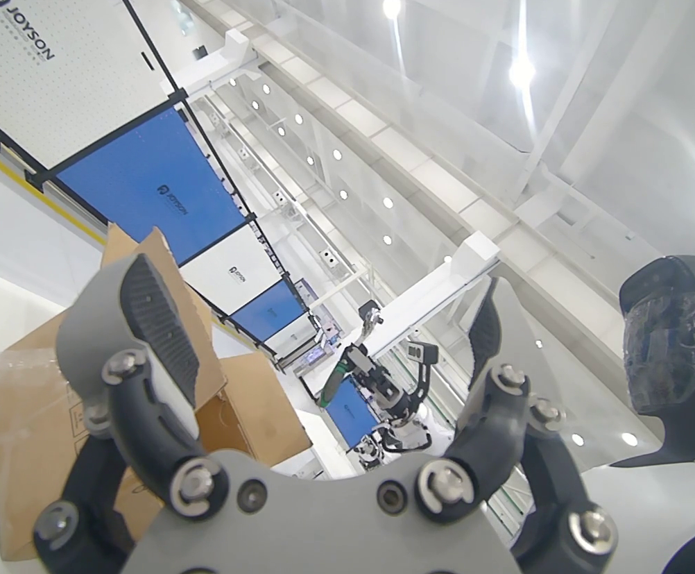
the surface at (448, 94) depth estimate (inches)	215.7
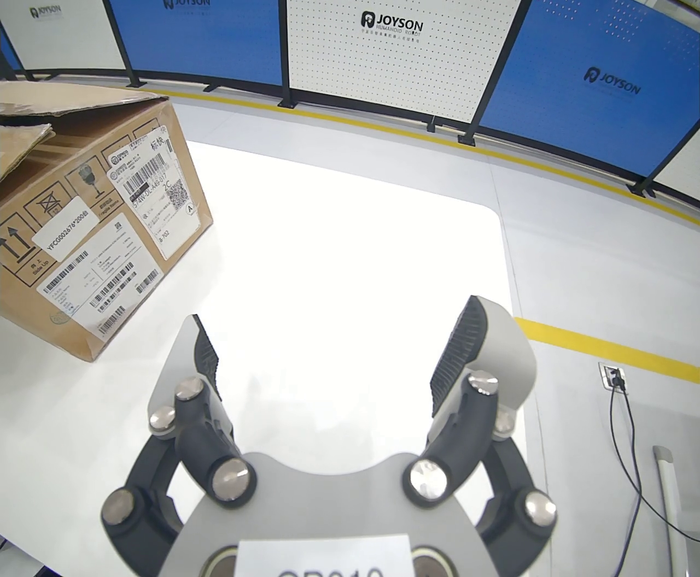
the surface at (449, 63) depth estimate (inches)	67.3
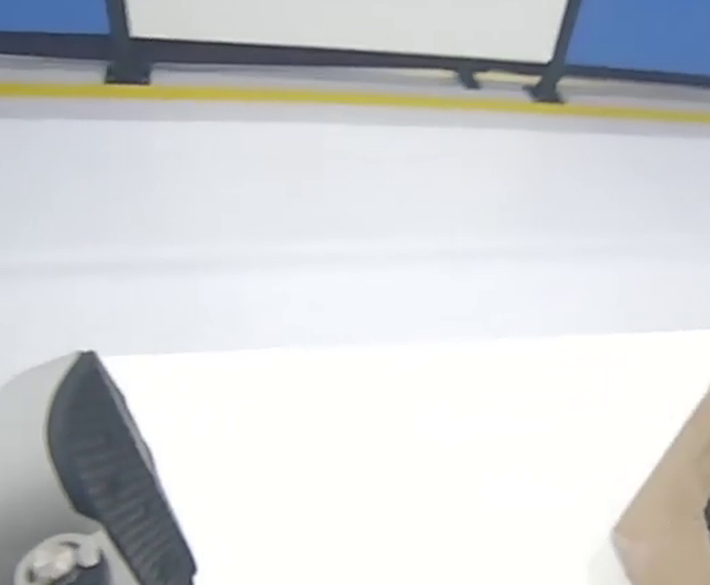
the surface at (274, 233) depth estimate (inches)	68.2
